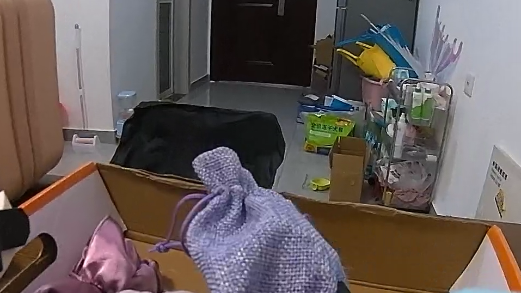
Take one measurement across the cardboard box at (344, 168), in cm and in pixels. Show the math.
True span ≈ 16.6 cm
Opposite edges: (330, 168), (364, 170)
Span in pixels = sqrt((364 - 330)^2 + (170 - 168)^2) = 34 px
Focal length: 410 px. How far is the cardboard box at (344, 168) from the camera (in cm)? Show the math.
Distance from the camera = focal length * true span / span in pixels = 410 * 16.6 / 34 = 200.2 cm
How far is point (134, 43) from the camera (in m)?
2.688
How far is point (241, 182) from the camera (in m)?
0.166
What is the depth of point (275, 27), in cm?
422.6
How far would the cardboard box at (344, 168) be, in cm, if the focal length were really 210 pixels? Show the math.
Distance from the camera = focal length * true span / span in pixels = 210 * 16.6 / 34 = 102.5 cm
